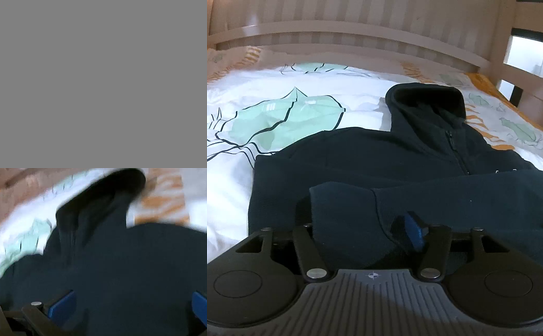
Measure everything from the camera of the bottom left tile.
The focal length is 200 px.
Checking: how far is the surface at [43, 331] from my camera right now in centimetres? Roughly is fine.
7 centimetres
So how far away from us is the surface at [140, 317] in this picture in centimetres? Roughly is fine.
18 centimetres
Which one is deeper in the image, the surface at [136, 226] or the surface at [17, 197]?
the surface at [17, 197]
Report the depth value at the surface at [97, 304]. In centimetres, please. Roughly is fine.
22 centimetres
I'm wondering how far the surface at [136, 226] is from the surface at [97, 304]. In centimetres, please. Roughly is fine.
13 centimetres
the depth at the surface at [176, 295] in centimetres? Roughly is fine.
17 centimetres
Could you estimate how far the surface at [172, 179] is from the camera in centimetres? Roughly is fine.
40 centimetres
